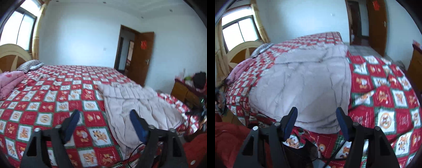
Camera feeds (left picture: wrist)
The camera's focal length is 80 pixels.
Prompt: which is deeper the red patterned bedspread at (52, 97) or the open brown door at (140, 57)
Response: Probably the open brown door.

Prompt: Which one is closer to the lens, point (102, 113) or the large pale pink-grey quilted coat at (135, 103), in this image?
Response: Point (102, 113), I think.

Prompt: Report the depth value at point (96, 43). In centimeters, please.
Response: Its depth is about 212.0 centimeters.

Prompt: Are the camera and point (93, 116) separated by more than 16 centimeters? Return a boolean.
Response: true

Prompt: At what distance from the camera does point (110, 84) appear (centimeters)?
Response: I'd say 76.7 centimeters.

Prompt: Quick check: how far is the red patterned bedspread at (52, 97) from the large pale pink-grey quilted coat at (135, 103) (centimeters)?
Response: That's roughly 51.7 centimeters.

